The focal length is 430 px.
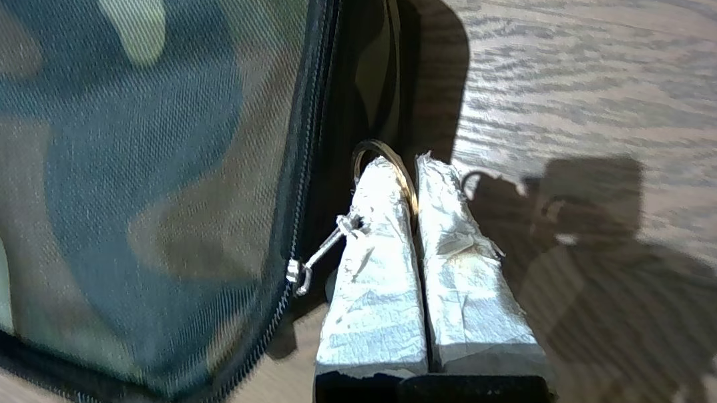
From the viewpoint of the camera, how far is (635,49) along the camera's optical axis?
0.235 meters

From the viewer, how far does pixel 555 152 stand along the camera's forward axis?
25.1 centimetres

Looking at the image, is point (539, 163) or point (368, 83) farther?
point (539, 163)

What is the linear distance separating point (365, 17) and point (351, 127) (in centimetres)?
3.6

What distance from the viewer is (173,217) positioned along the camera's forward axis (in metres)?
0.137

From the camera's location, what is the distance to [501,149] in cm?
26.1

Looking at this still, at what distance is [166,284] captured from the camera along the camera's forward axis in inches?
5.55

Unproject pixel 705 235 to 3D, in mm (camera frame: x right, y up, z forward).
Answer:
(192, -19, 231)

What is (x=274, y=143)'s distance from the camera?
131mm

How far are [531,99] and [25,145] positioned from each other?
0.243 meters

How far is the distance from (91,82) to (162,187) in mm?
41

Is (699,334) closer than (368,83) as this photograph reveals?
No

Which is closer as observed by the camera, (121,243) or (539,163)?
(121,243)

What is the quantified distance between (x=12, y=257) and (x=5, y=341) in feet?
0.121

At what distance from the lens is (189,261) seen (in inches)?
5.47

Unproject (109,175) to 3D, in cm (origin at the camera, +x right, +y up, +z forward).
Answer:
(-8.0, 0.8, 14.1)

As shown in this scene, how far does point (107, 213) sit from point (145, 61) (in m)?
0.051

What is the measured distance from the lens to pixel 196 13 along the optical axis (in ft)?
0.423

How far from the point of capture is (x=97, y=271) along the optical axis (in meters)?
0.146

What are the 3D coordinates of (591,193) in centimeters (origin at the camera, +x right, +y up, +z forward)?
(13.6, 0.4, 24.7)

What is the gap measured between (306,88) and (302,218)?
39 millimetres
